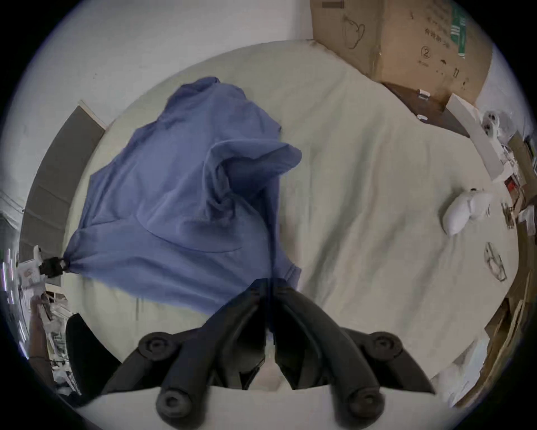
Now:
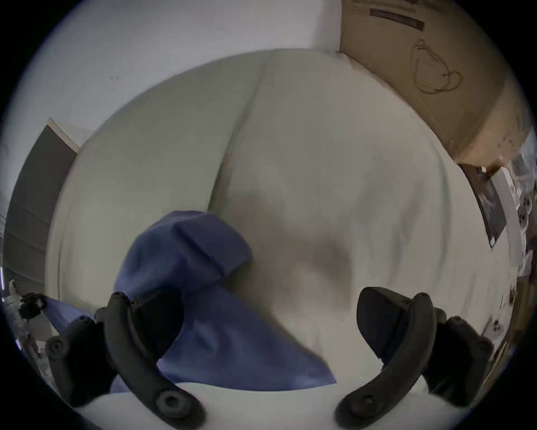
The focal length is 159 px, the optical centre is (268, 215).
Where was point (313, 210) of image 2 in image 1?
[249, 94]
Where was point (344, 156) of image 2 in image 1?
[270, 81]
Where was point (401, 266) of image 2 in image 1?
[287, 101]
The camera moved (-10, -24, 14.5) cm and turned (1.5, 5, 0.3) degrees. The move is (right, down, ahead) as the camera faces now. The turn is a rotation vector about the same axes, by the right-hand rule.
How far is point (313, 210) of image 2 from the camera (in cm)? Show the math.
In image 1: (249, 94)
Lens distortion: too large to triangulate
Depth ~ 12.5 cm
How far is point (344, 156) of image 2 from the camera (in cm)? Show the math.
In image 1: (270, 81)
Lens distortion: too large to triangulate
Depth ~ 14.3 cm
